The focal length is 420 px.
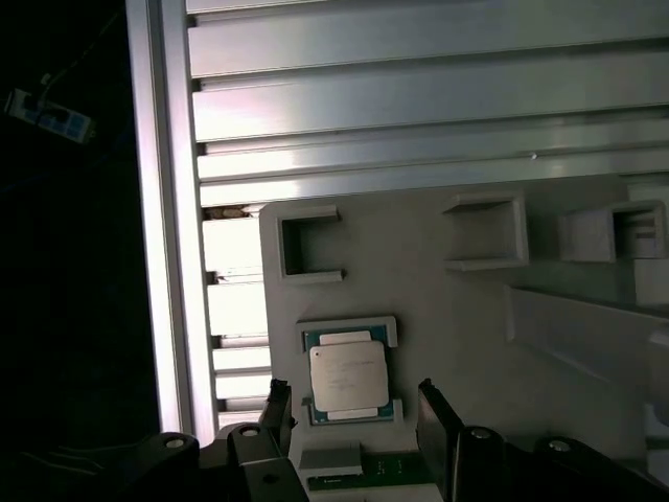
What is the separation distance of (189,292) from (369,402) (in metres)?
0.127

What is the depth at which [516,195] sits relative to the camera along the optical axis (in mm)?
204

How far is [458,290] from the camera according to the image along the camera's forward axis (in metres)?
0.244

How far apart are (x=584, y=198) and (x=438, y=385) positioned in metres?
0.140

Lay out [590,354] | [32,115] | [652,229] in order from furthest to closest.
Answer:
[32,115], [652,229], [590,354]

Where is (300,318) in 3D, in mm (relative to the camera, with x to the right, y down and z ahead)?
(-19, 36, 249)

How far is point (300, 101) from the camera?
25.2 cm

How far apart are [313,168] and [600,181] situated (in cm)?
17.0

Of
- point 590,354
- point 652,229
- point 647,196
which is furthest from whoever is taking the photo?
point 647,196

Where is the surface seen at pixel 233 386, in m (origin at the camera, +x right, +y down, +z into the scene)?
(-0.062, 0.079, 0.257)

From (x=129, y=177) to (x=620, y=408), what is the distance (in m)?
1.147

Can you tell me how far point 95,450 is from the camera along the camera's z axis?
43.88 inches

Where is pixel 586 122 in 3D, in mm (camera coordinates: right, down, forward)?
(152, -81, 245)

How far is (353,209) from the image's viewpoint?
24.7 cm

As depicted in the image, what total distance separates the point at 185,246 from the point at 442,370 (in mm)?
174

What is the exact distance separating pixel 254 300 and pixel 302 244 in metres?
0.046

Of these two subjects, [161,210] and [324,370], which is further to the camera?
[161,210]

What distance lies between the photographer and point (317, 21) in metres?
0.250

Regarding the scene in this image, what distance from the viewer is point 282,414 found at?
4.92 inches

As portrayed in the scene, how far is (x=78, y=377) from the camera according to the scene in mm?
1104

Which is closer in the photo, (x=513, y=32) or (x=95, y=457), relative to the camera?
(x=513, y=32)

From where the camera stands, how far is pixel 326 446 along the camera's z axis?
0.246 meters

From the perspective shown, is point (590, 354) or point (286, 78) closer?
point (590, 354)
